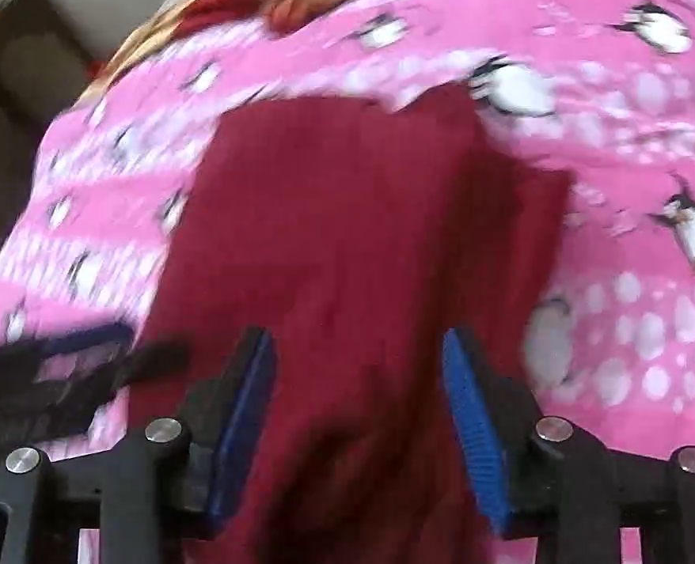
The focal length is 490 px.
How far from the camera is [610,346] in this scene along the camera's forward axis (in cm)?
20.1

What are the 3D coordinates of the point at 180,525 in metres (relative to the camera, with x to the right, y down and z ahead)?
(-0.027, 0.041, 0.069)

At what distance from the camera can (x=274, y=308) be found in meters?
0.213

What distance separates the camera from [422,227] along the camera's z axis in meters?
0.187

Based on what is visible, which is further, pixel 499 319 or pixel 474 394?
pixel 499 319

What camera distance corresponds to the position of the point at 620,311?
20.2cm

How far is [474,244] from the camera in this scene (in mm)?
189

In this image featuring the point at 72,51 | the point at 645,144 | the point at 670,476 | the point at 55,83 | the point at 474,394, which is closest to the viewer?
the point at 670,476

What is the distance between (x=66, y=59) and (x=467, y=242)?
210.5cm

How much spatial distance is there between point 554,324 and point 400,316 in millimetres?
81

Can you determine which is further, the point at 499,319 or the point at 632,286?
the point at 632,286

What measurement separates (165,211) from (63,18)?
1768mm

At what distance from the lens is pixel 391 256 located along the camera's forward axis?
0.191 metres

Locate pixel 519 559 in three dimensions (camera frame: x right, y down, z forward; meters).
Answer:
(0.069, 0.119, 0.171)

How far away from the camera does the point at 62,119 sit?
0.571 metres

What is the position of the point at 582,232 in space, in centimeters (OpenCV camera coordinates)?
(11.4, -2.2, 21.6)

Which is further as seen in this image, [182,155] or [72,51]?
[72,51]

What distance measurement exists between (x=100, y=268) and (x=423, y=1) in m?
0.356

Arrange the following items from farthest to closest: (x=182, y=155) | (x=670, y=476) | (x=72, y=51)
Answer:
(x=72, y=51)
(x=182, y=155)
(x=670, y=476)

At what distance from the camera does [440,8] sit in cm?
29.6

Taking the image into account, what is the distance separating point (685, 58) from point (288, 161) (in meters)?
0.239

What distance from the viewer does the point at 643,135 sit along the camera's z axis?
0.758ft

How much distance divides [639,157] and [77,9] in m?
1.980
